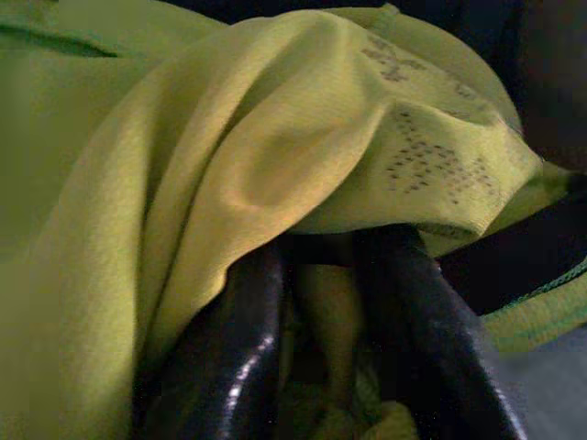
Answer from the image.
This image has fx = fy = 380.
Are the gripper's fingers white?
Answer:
No, they're black
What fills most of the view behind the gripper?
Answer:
Yellow-green fabric
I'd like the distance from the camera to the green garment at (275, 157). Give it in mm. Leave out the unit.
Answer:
69
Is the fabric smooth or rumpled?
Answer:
Rumpled, with loose folds
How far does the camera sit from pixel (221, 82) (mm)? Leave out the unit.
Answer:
71
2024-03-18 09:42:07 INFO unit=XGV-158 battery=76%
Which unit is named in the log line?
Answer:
XGV-158
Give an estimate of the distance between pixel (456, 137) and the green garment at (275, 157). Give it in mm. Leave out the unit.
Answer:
38
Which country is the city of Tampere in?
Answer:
Finland
